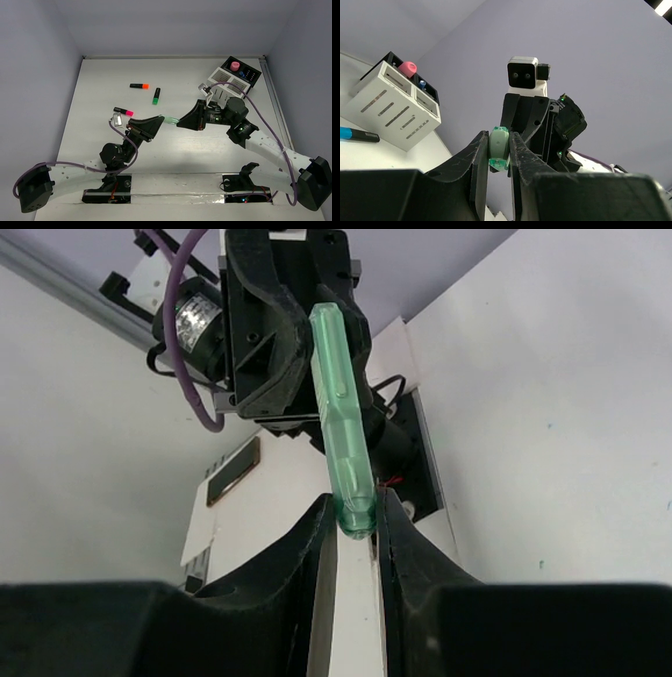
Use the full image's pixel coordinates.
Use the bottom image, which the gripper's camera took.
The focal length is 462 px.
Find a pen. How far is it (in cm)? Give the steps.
Location: (341, 413)
Edges: (321, 424), (361, 417)
Size in the image = √((361 − 321)² + (424 − 417)²) = 41 px
Physical size ≈ 1.4 cm
Depth = focal length × physical size / size in the image = 462 × 1.4 / 41 = 15.8 cm
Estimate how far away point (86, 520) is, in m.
1.122
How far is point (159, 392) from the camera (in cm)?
87.6
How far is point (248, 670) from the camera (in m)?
0.055
